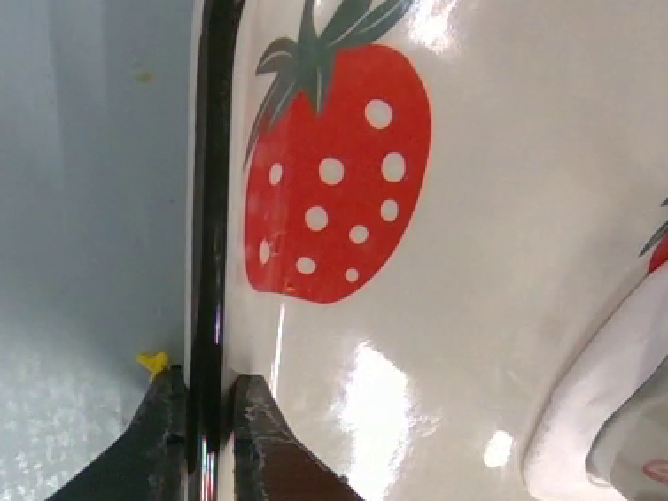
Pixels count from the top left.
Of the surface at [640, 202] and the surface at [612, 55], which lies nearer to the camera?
The surface at [612, 55].

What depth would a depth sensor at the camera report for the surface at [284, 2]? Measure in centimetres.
11.8cm.

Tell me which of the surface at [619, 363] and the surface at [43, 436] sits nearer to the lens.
The surface at [43, 436].

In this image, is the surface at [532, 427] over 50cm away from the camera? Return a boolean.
False

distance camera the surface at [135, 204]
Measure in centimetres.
12.3cm.

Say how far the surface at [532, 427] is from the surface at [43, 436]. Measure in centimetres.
14.4cm.

